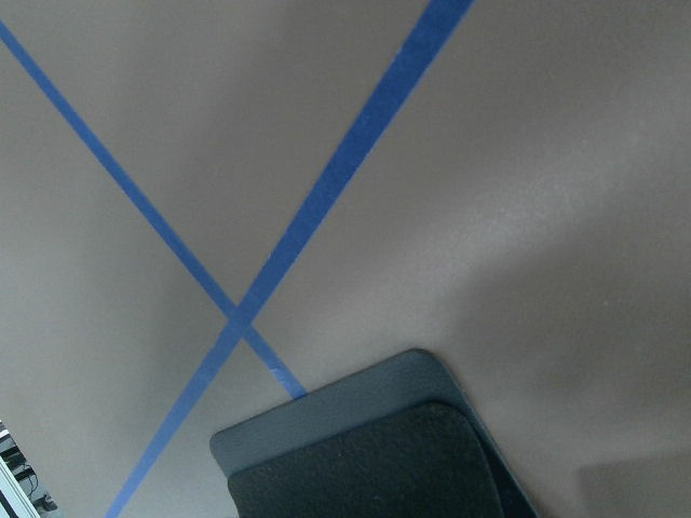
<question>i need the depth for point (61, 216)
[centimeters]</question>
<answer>around 29.0 centimeters</answer>
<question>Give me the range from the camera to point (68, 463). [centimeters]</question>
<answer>around 41.0 centimeters</answer>
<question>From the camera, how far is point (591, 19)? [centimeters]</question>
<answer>around 11.7 centimeters</answer>
